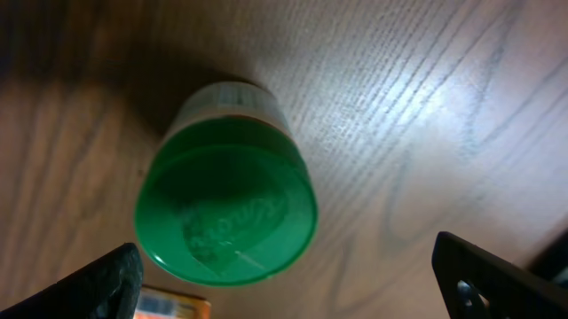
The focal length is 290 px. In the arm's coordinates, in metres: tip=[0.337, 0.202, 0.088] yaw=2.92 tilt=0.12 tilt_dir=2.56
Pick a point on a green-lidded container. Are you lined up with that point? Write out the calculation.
Green-lidded container: at (225, 220)
Going straight down, the gripper lands at: (264, 141)
Offset right in the image ≈ -0.017 m
Offset up in the image ≈ 0.013 m, after correcting for the viewing angle (in raw pixels, the point is below the landing spot)
Image right, in the arm's axes = (cos(yaw), sin(yaw)) = (cos(2.92), sin(2.92)) = (-0.976, 0.220)
Image up, in the arm's axes = (-sin(yaw), cos(yaw)) = (-0.220, -0.976)
Move = offset right × image right + offset up × image up = -0.017 × (-0.976, 0.220) + 0.013 × (-0.220, -0.976) = (0.014, -0.016) m
Goal = tip + move = (0.337, 0.202) + (0.014, -0.016) = (0.351, 0.186) m
Length of the move = √(0.014² + (-0.016)²) = 0.021 m
Lined up (within 0.02 m)? 0.021 ≥ 0.02, so no
